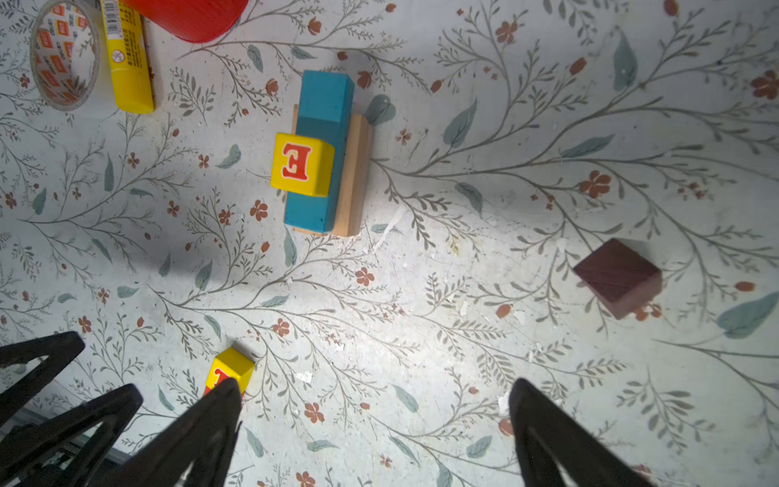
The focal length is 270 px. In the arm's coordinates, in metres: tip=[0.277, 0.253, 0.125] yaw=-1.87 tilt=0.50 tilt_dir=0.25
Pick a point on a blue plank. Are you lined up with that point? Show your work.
Blue plank: pixel (328, 88)
Spot straight below the gripper: (414, 302)
Error right in the image ≈ -0.045 m
Error up in the image ≈ 0.130 m
Image right, in the arm's axes = (cos(yaw), sin(yaw)) = (cos(-1.87), sin(-1.87)) = (-0.295, -0.956)
Image up, in the arm's axes = (-sin(yaw), cos(yaw)) = (0.956, -0.295)
Move = error right × image right + error up × image up = -0.045 × (-0.295, -0.956) + 0.130 × (0.956, -0.295) = (0.138, 0.005) m
New position = tip + move = (0.277, 0.253) + (0.138, 0.005) = (0.415, 0.258) m
Distance to move = √(0.138² + 0.005²) = 0.138 m
Lined up (within 0.02 m)? 0.138 ≥ 0.02, so no
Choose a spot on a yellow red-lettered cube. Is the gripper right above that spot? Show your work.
Yellow red-lettered cube: pixel (231, 364)
Spot straight below the gripper: (414, 302)
Error right in the image ≈ -0.156 m
Error up in the image ≈ -0.058 m
Image right, in the arm's axes = (cos(yaw), sin(yaw)) = (cos(-1.87), sin(-1.87)) = (-0.295, -0.956)
Image up, in the arm's axes = (-sin(yaw), cos(yaw)) = (0.956, -0.295)
Move = error right × image right + error up × image up = -0.156 × (-0.295, -0.956) + (-0.058) × (0.956, -0.295) = (-0.009, 0.166) m
New position = tip + move = (0.277, 0.253) + (-0.009, 0.166) = (0.268, 0.419) m
Distance to move = √((-0.009)² + 0.166²) = 0.166 m
Lined up (within 0.02 m)? 0.166 ≥ 0.02, so no
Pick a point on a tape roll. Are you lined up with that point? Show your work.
Tape roll: pixel (69, 48)
Spot straight below the gripper: (414, 302)
Error right in the image ≈ -0.337 m
Error up in the image ≈ 0.220 m
Image right, in the arm's axes = (cos(yaw), sin(yaw)) = (cos(-1.87), sin(-1.87)) = (-0.295, -0.956)
Image up, in the arm's axes = (-sin(yaw), cos(yaw)) = (0.956, -0.295)
Move = error right × image right + error up × image up = -0.337 × (-0.295, -0.956) + 0.220 × (0.956, -0.295) = (0.310, 0.257) m
New position = tip + move = (0.277, 0.253) + (0.310, 0.257) = (0.587, 0.510) m
Distance to move = √(0.310² + 0.257²) = 0.403 m
Lined up (within 0.02 m)? 0.403 ≥ 0.02, so no
